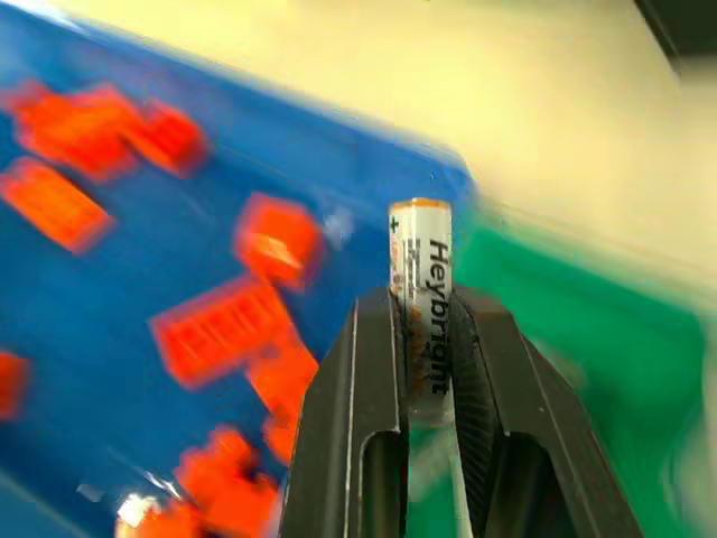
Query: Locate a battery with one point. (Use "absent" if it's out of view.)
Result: (419, 270)
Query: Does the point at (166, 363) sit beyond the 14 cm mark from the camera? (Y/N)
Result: Y
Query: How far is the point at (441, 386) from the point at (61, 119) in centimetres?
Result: My estimate is 29.6 cm.
